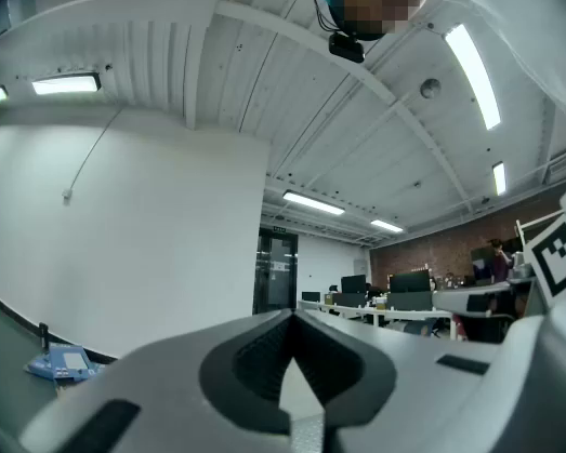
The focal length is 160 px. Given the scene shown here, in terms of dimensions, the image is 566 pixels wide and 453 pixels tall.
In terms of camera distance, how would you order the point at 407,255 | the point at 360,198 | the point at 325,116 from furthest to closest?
1. the point at 407,255
2. the point at 360,198
3. the point at 325,116

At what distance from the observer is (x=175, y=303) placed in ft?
3.467

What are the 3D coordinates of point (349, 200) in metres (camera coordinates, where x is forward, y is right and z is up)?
(3.209, 1.365, 0.548)

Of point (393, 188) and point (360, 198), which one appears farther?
point (360, 198)

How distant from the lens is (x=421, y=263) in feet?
12.060

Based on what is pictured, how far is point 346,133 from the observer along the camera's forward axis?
1.767 meters

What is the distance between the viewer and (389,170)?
222.4cm

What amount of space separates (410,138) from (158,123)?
2.988 metres

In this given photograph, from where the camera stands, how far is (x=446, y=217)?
10.811 ft

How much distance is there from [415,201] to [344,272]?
3.030 meters

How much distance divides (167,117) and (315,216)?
331.5 centimetres

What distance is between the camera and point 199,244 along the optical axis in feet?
4.168

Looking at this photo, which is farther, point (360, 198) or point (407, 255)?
point (407, 255)

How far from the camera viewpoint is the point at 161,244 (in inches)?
44.69

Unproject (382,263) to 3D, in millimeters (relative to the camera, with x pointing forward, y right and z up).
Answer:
(4665, 3212, -1194)

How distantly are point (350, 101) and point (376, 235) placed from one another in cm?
414.4

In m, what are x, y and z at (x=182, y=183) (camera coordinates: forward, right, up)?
(1.343, -0.909, 0.391)

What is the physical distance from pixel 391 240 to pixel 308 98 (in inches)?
192.07

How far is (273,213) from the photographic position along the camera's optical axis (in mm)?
3790

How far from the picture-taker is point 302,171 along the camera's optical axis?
99.21 inches

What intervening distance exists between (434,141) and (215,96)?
2.726 meters

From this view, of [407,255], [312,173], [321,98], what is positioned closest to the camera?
[321,98]
